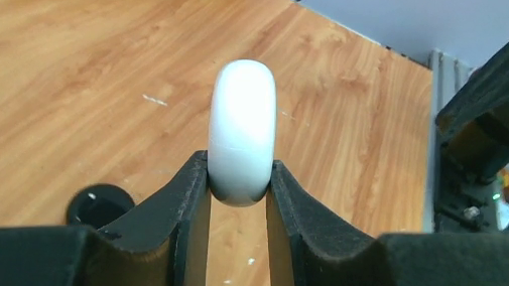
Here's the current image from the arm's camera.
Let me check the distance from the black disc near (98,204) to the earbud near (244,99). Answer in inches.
8.0 in

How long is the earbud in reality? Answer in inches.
1.8 in

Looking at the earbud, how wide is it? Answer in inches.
0.7 in

